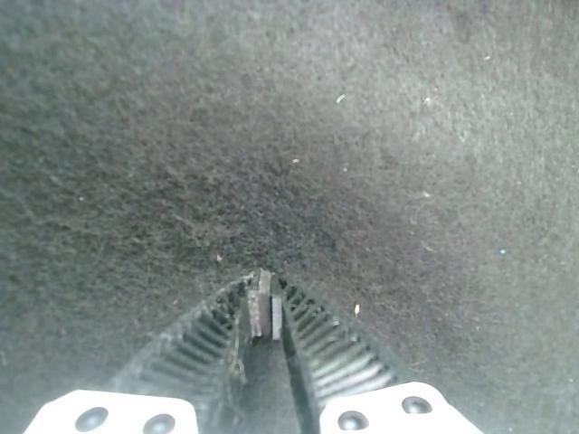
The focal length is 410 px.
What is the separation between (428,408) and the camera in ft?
0.298

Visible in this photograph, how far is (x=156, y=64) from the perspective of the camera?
0.115m

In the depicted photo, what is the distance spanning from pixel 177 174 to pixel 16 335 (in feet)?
0.208

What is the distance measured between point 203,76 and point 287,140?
0.102ft

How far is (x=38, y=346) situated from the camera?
117 mm

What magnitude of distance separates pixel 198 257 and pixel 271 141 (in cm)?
4.2

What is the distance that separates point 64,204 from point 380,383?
9.7 centimetres

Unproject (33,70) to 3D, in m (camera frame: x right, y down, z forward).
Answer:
(-0.066, -0.037, 0.107)

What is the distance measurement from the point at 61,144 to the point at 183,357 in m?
0.067

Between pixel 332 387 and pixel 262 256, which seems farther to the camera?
pixel 262 256

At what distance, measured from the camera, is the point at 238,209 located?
128mm

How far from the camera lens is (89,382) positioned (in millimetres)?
122

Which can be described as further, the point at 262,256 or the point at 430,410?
the point at 262,256

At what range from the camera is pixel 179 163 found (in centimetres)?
12.3

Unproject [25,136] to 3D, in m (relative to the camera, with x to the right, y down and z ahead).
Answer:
(-0.070, -0.020, 0.111)

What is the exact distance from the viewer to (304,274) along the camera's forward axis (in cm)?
13.5

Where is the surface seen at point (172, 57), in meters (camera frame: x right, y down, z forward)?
(-0.032, -0.043, 0.116)

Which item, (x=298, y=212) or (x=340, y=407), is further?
(x=298, y=212)

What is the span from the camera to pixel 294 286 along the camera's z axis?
13.0 centimetres

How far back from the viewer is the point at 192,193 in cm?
12.5

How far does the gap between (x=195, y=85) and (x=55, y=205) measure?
5.2 centimetres
